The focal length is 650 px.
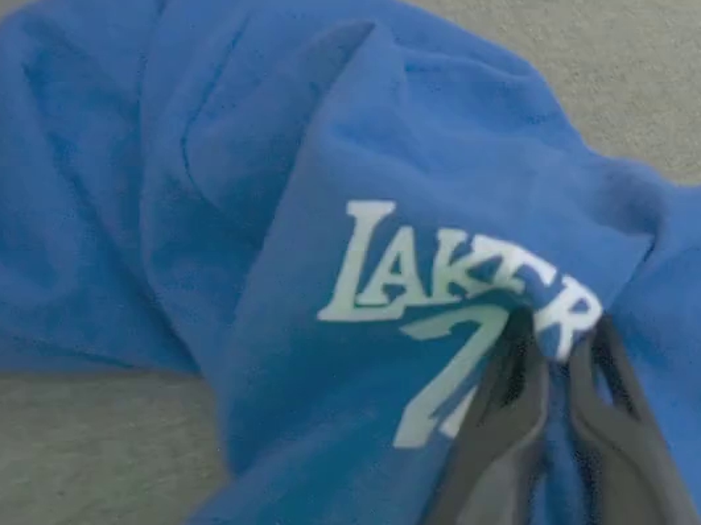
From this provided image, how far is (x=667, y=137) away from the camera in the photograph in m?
0.236

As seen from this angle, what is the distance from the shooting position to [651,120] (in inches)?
9.42

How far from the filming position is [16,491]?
15.6 centimetres

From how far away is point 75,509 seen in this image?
155 mm

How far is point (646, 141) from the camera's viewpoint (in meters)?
0.234

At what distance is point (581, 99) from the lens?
0.237 m

